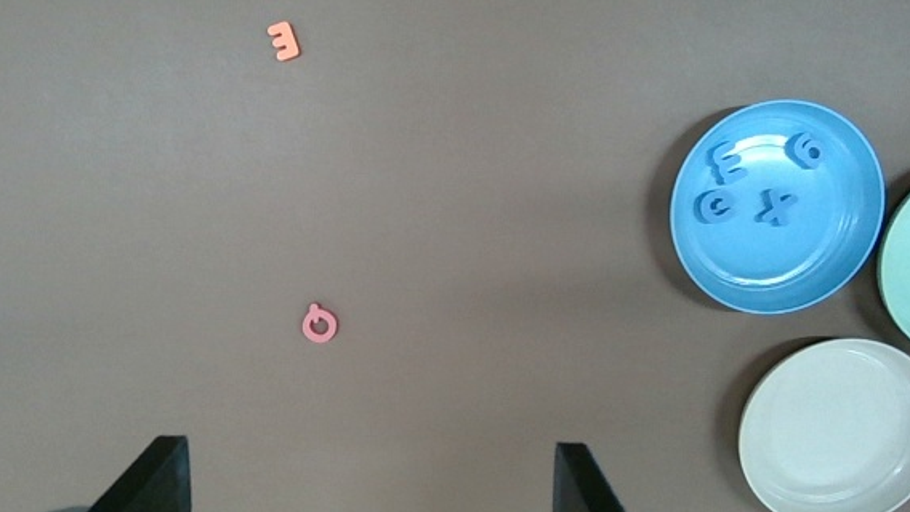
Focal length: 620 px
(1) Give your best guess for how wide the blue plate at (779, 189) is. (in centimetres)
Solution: Around 19.3 centimetres.
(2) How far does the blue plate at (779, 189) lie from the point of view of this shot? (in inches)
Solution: Around 23.0 inches.
